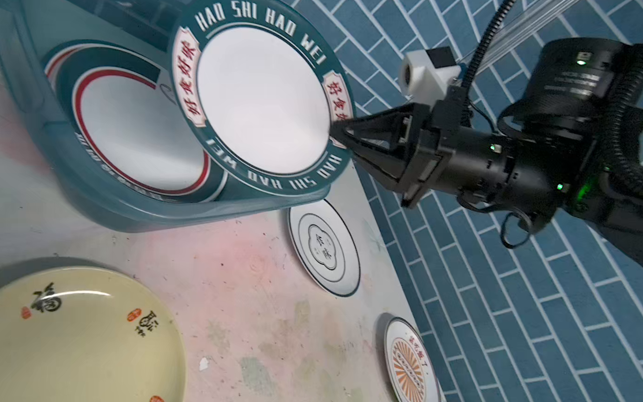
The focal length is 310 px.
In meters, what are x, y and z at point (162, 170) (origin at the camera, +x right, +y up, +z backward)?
(-0.169, 0.029, -0.315)

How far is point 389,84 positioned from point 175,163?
22.06 inches

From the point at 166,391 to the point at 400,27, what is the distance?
2.122ft

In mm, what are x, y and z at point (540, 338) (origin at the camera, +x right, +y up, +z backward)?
(418, -252, -638)

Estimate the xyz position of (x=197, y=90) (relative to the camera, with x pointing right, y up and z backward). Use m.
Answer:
(-0.091, 0.073, -0.224)

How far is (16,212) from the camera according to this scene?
212 mm

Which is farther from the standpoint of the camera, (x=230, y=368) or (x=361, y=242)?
(x=361, y=242)

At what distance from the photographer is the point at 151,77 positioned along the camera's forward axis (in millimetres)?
356

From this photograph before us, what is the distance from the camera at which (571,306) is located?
619 mm

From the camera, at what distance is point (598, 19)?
67.2cm

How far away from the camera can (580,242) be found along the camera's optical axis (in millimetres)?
628

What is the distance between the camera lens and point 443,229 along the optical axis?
772mm

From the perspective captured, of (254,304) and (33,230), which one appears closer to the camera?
(33,230)

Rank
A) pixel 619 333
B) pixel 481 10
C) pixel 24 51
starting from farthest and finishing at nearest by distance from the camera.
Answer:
1. pixel 481 10
2. pixel 619 333
3. pixel 24 51

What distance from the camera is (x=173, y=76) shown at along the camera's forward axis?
0.208 meters

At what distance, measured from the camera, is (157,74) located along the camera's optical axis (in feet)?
1.187

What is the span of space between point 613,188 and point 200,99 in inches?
11.92

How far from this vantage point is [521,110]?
291mm

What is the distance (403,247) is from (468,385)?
315mm

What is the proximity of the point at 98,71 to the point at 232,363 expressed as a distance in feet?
1.007

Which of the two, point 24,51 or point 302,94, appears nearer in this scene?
point 24,51

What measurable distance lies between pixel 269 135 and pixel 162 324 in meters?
0.177

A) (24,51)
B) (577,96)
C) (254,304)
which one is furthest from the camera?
(254,304)
